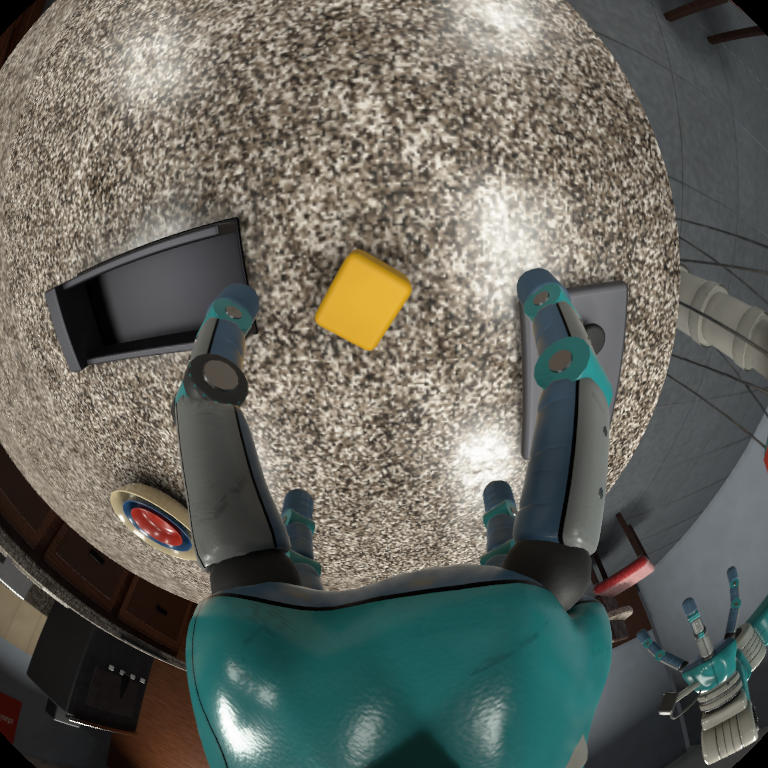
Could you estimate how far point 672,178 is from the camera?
0.717 m

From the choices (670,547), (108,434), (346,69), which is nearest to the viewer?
(346,69)

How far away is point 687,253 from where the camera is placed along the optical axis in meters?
0.879

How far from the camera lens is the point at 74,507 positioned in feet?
1.771

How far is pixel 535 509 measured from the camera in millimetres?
44

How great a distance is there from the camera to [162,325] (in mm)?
285

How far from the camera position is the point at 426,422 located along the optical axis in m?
0.357

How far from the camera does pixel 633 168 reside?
198 mm

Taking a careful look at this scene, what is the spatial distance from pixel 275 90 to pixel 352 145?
0.316 ft

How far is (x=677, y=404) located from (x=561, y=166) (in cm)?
199.7

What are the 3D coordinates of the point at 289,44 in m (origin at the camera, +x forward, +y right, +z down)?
(0.151, -0.086, -0.307)

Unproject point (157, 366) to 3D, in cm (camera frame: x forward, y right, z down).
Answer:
(31.7, -28.1, -2.2)

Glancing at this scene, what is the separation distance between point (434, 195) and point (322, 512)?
440 mm

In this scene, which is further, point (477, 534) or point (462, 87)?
point (477, 534)

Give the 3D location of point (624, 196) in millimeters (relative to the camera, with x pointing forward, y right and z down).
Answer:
(216, 253, -197)

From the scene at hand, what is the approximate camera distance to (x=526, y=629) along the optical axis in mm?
23

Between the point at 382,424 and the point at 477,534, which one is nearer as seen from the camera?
the point at 382,424

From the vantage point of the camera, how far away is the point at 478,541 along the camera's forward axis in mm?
497

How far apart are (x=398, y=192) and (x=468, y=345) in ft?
0.536

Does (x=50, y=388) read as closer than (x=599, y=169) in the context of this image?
No

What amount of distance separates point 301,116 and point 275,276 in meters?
0.155

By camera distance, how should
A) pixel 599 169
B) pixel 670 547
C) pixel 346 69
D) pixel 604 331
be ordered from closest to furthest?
pixel 346 69 < pixel 599 169 < pixel 604 331 < pixel 670 547

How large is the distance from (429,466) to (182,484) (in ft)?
1.317
